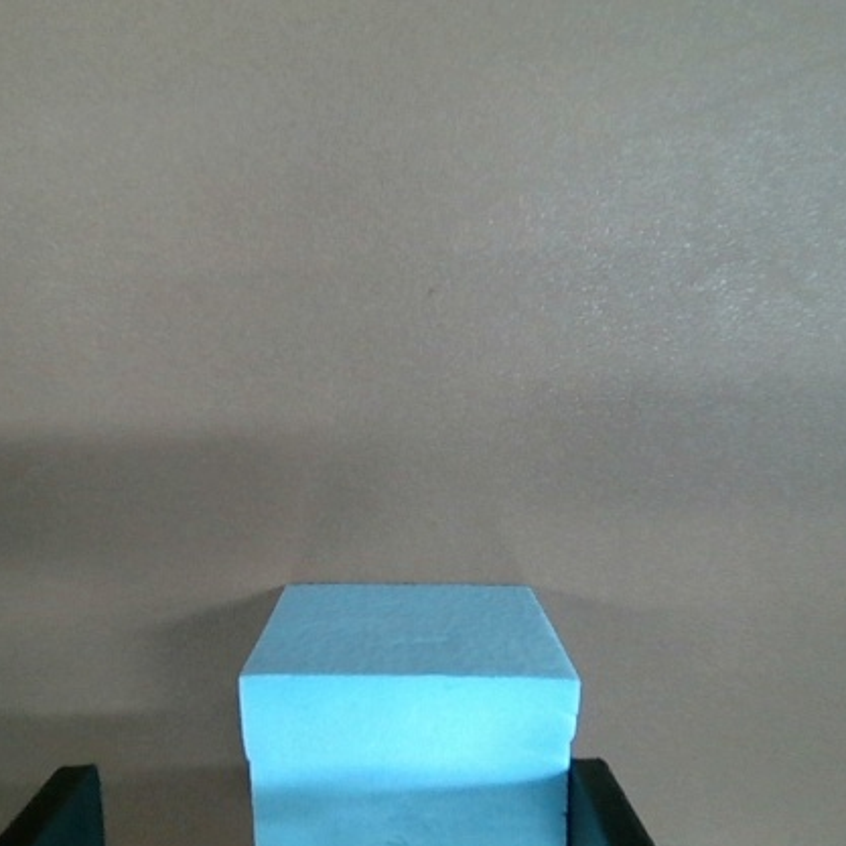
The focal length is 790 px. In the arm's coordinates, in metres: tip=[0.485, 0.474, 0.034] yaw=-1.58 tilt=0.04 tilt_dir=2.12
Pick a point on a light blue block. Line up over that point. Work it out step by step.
Light blue block: pixel (410, 711)
Where the gripper would land: (334, 775)
Error right in the image ≈ 0.016 m
Error up in the image ≈ 0.023 m
Image right, in the arm's axes = (cos(yaw), sin(yaw)) = (cos(-1.58), sin(-1.58)) = (-0.009, -1.000)
Image up, in the arm's axes = (-sin(yaw), cos(yaw)) = (1.000, -0.009)
Move = error right · image right + error up · image up = 0.016 · (-0.009, -1.000) + 0.023 · (1.000, -0.009) = (0.023, -0.016) m
Goal = tip + move = (0.485, 0.474) + (0.023, -0.016) = (0.508, 0.458) m
Length of the move = √(0.023² + (-0.016)²) = 0.028 m
Lined up before the move (within 0.02 m)? 0.028 ≥ 0.02, so no
